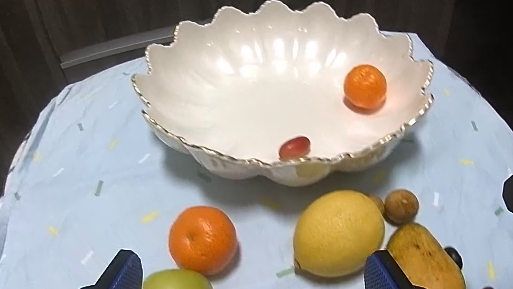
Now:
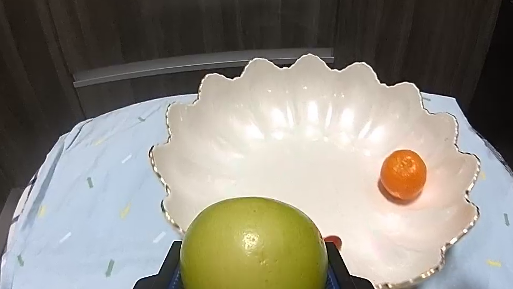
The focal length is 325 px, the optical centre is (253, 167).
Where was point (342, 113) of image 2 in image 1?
[306, 45]
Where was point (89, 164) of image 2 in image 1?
[78, 115]
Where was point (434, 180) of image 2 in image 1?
[395, 90]
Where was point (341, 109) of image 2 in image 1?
[305, 42]
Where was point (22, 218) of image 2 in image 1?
[18, 165]
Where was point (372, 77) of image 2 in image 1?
[331, 13]
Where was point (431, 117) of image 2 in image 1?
[388, 40]
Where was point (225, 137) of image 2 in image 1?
[200, 73]
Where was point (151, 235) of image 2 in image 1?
[137, 158]
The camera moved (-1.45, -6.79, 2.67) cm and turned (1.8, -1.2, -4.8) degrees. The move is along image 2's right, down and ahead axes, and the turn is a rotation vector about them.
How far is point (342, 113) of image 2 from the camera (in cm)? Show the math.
Same point in image 1: (306, 45)
Lens distortion: too large to triangulate
Depth ≈ 35.6 cm
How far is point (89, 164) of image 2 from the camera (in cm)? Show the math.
Same point in image 1: (78, 115)
Lens distortion: too large to triangulate
Depth ≈ 33.4 cm
